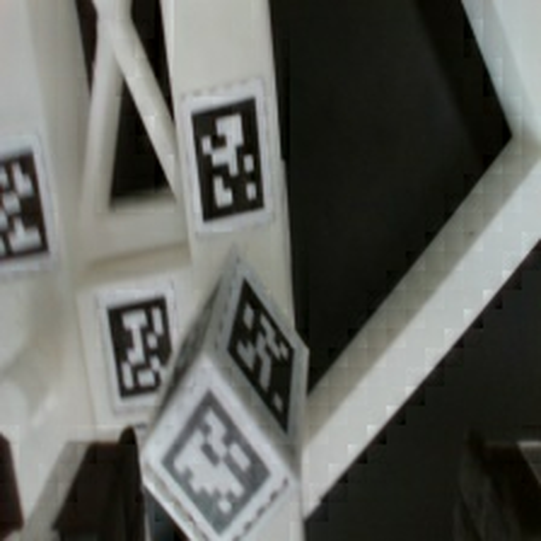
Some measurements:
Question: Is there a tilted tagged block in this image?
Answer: yes

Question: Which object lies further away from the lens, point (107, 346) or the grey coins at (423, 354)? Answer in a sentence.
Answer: I don't see any grey coins in this image.

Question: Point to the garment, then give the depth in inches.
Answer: This photo doesn't show any garment.

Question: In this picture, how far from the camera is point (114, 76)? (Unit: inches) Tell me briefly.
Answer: Close to 5.0 inches.

